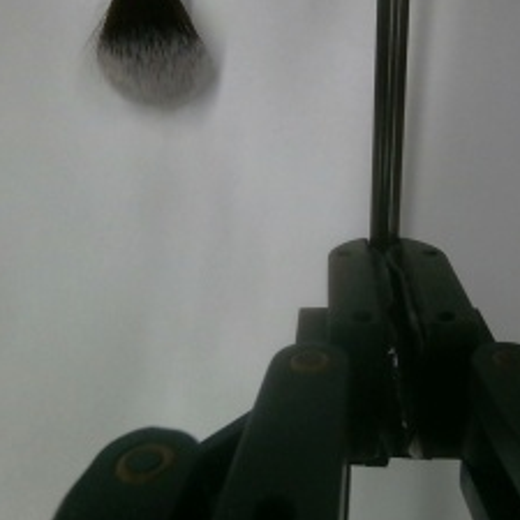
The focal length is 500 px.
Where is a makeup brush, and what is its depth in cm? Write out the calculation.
Pixel: (151, 47)
Opposite edges: (101, 64), (190, 19)
Apparent span = √((190 − 101)² + (64 − 19)²) = 100 px
True span ≈ 3.2 cm
Distance from the camera = focal length × true span ÷ apparent span = 500 × 3.2 ÷ 100 = 16.0 cm
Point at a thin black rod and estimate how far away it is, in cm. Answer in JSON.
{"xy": [389, 112], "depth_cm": 11.2}
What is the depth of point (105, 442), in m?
0.176
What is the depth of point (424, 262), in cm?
10.7
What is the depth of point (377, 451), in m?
0.083
